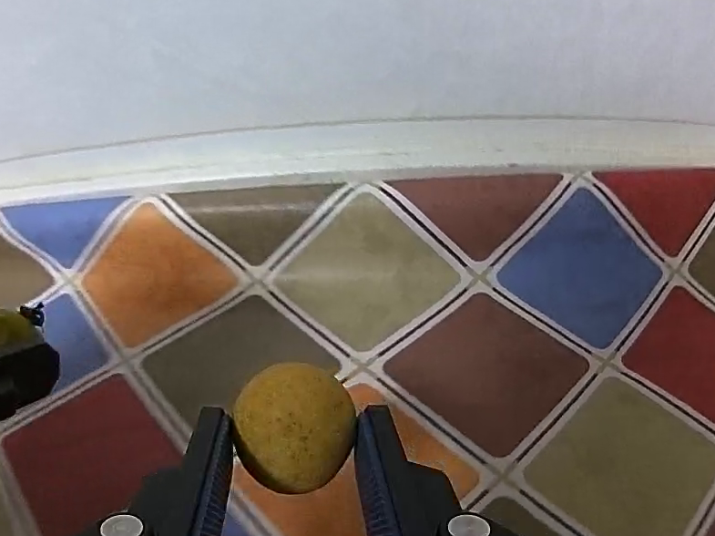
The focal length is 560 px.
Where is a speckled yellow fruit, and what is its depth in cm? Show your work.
Pixel: (292, 439)
Endpoints: (294, 361), (294, 495)
Size in the image = 495 - 361 = 134 px
Actual size: about 2.9 cm
Distance from the camera = focal length * actual size / size in the image = 560 * 2.9 / 134 = 12.1 cm
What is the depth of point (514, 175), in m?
0.260
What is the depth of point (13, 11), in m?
0.241
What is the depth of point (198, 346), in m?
0.255
